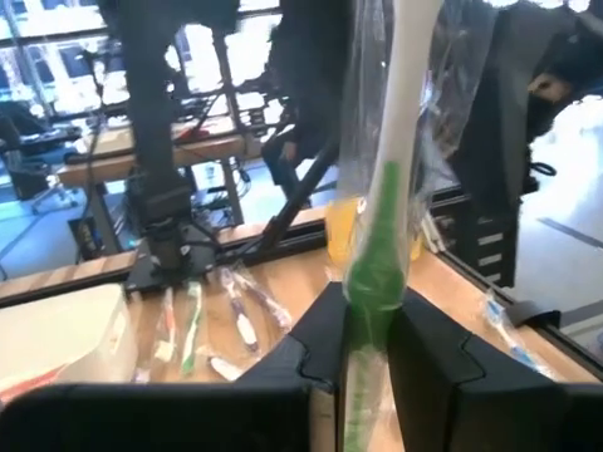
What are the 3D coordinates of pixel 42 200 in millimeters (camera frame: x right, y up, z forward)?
(-2344, 233, 3866)

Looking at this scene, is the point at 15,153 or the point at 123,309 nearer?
the point at 123,309

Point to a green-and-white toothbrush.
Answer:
[385, 151]

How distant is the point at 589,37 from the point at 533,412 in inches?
6.74

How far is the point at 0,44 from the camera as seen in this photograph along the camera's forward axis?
3.695 meters

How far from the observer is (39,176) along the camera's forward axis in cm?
383.0

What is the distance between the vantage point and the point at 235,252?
0.632 meters

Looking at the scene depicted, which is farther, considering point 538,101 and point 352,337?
point 538,101

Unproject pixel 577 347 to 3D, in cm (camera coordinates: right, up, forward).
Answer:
(25.5, -11.2, 35.3)

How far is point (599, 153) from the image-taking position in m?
3.325

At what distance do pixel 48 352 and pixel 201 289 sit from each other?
0.611 ft

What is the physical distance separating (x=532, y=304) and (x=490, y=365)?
412 millimetres

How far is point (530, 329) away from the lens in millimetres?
387

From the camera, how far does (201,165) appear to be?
1.884m

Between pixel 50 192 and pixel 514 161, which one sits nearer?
pixel 514 161

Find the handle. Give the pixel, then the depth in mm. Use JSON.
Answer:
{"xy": [369, 283], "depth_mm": 89}

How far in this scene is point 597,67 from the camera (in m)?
0.158

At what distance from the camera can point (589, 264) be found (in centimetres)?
191.2

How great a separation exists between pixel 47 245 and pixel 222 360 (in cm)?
332.8
